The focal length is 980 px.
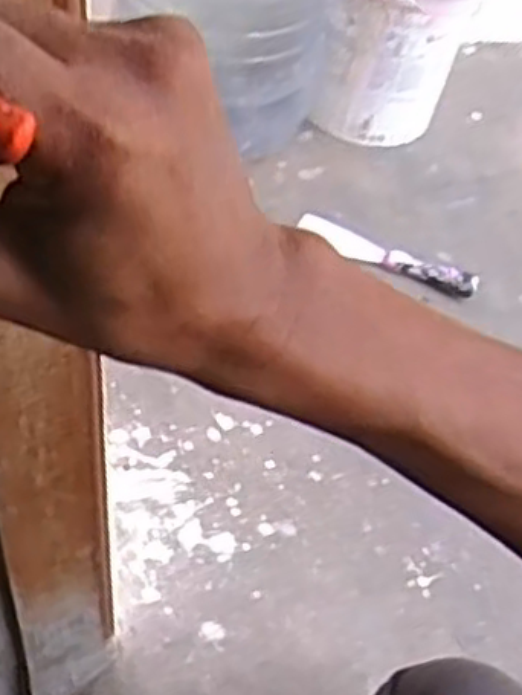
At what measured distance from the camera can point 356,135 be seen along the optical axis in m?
1.21

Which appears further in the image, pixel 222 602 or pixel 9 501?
pixel 222 602

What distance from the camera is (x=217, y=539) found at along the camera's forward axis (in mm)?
825

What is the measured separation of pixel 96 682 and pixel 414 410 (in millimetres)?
521

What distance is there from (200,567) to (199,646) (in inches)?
2.93

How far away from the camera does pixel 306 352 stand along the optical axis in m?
0.28

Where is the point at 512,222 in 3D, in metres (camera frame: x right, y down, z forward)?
(0.277, -0.135, 1.162)

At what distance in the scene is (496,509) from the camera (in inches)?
12.61

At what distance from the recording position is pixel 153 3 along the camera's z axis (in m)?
1.02

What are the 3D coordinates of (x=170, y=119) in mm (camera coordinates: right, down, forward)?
(-21, -50, 226)

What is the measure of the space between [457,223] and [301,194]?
0.587ft

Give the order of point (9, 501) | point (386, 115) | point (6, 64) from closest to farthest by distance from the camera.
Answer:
point (6, 64)
point (9, 501)
point (386, 115)

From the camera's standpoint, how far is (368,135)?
3.974ft

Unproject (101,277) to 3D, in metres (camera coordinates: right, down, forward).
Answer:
(-0.039, -0.017, 0.242)

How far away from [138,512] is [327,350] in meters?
0.57

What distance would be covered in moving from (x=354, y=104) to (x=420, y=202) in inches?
5.50

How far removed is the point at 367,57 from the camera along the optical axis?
1.15m

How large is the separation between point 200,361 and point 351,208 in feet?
2.88

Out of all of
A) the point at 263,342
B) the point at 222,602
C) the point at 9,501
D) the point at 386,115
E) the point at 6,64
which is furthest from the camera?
the point at 386,115

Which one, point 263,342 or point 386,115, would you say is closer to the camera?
point 263,342

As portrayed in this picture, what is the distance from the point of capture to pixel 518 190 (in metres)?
1.22

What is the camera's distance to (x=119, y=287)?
0.807 feet

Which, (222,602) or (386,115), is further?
(386,115)
